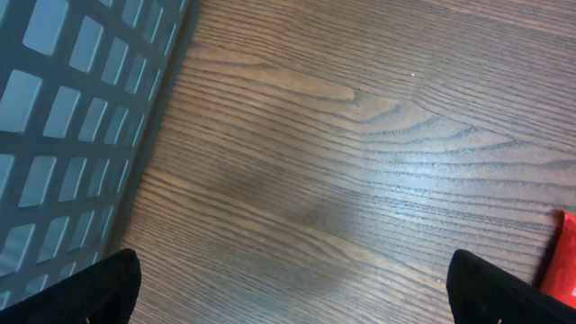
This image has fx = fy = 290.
The lateral move that lines the hand up with the grey basket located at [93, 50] is 102 mm to the left.
In the tool frame, the up-or-down offset from the tool line to the grey basket is 58 mm up.
